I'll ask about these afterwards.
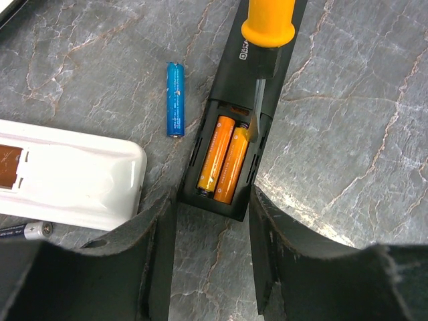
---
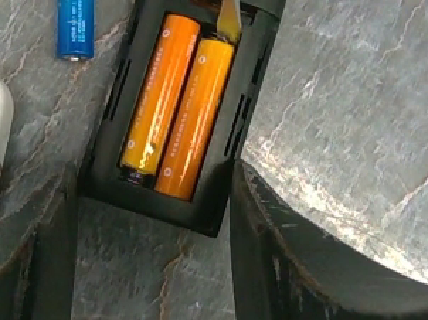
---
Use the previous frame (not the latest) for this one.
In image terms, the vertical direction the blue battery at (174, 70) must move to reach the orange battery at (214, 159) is down.
